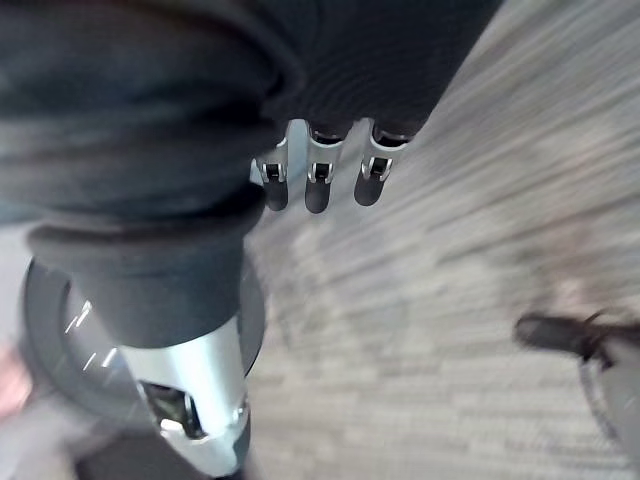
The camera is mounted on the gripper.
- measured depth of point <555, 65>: 45.4cm
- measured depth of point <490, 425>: 71.8cm
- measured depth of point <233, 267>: 6.7cm
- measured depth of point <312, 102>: 6.3cm
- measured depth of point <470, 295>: 65.6cm
